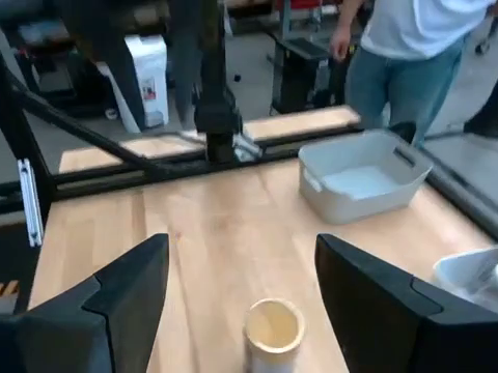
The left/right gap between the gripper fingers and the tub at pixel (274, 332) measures 5.2 centimetres right.
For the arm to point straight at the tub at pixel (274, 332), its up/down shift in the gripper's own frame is 19.3 centimetres down.
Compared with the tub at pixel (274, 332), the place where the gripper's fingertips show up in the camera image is higher.
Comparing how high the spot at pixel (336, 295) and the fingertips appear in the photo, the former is lower.
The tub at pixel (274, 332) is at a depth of 33.0 centimetres.
